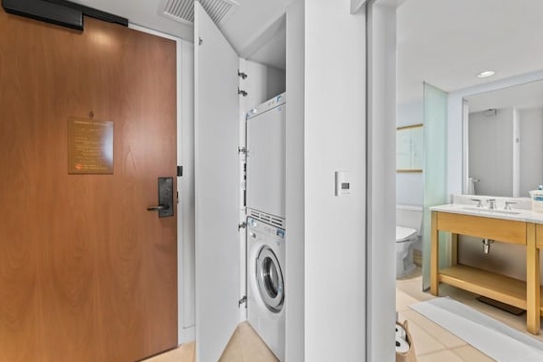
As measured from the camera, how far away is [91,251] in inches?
60.5

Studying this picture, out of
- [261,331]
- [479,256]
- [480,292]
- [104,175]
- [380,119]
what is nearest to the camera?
[380,119]

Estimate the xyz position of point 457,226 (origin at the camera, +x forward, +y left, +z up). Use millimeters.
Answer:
(2317, -1729, -422)

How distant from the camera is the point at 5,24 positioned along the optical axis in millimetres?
1313

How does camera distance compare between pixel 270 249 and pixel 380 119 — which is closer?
pixel 380 119

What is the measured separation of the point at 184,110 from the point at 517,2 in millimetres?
2033

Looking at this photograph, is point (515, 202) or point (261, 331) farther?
point (515, 202)

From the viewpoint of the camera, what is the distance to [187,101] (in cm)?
181

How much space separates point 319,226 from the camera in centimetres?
125

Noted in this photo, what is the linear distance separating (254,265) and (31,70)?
1755 mm

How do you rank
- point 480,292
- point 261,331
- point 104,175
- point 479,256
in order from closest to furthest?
point 104,175, point 261,331, point 480,292, point 479,256

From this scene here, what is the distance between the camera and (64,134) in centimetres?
146

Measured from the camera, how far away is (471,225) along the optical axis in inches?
87.0

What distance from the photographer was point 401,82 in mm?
2541

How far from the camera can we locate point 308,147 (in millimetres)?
1223

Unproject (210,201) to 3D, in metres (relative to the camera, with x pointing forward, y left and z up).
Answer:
(1.53, 0.35, -0.11)

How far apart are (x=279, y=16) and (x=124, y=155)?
125 centimetres

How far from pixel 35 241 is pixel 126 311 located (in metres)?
0.65

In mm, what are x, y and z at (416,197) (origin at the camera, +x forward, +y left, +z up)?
(3419, -1984, -216)

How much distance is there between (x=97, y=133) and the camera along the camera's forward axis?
1.53m

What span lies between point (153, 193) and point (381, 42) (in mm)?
1624

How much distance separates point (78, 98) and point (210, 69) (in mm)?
768
